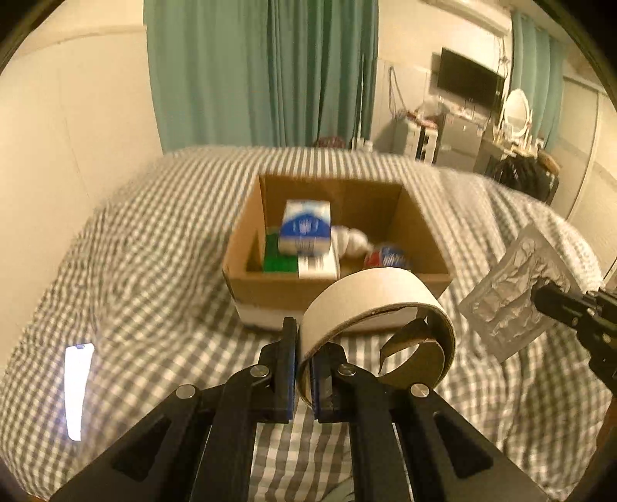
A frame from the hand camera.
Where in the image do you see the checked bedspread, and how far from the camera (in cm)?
x=135, y=309, 23.1 cm
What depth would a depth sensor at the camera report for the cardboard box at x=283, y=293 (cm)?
about 19.5 cm
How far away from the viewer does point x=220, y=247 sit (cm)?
about 35.4 cm
